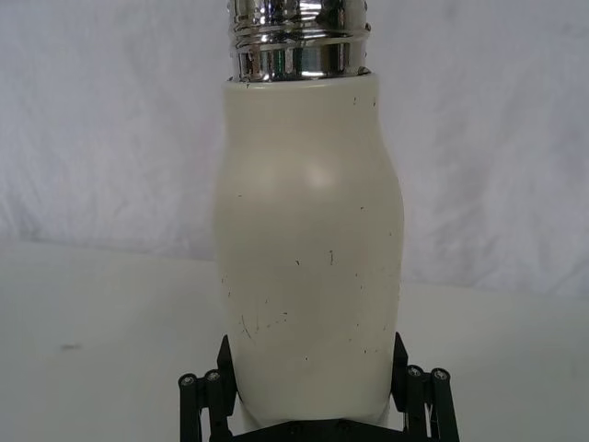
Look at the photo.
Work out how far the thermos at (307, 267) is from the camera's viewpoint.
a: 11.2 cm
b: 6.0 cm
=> a
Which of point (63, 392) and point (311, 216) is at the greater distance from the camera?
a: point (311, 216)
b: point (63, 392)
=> b
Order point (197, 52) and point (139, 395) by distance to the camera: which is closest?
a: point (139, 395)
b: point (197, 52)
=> a
